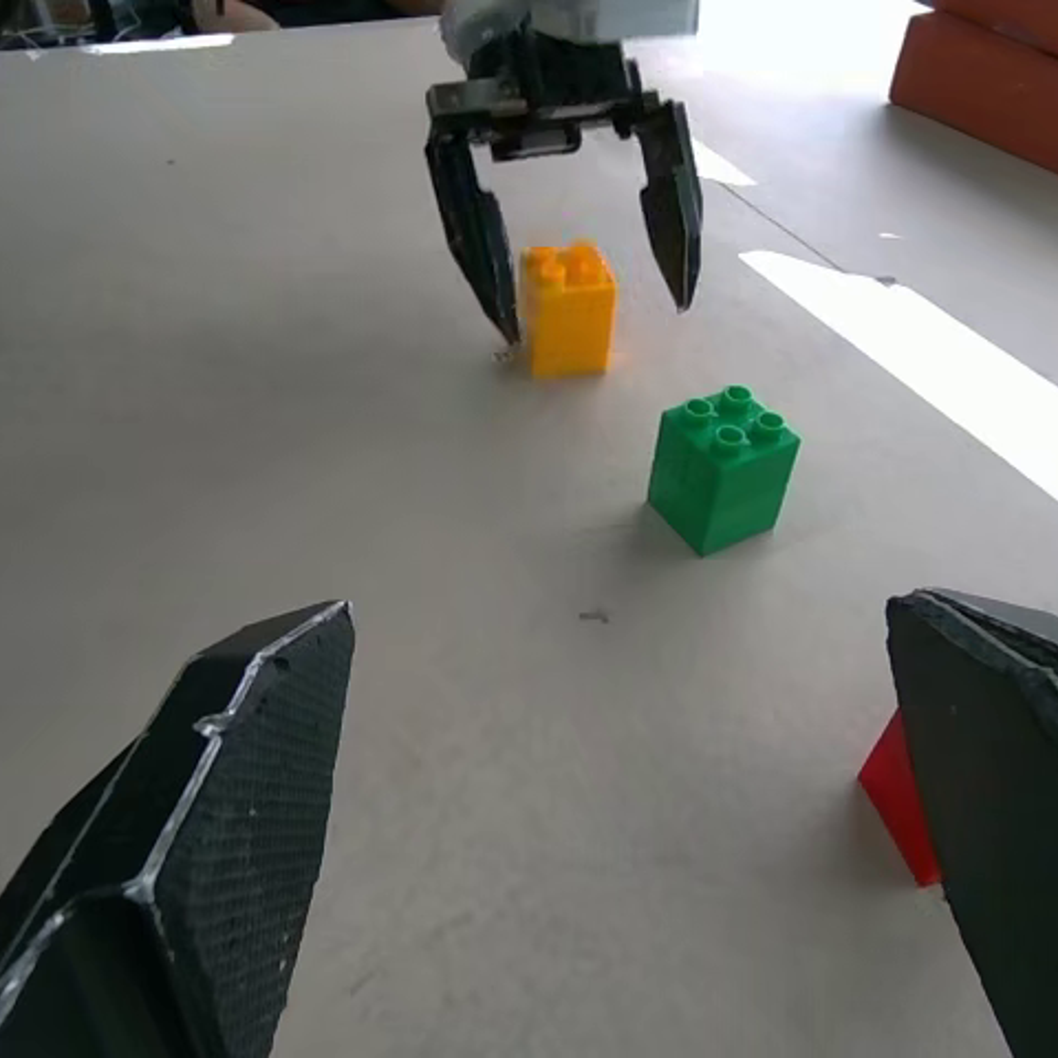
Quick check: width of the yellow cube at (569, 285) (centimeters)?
Around 3.3 cm across.
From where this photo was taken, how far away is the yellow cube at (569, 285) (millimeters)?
316 mm.
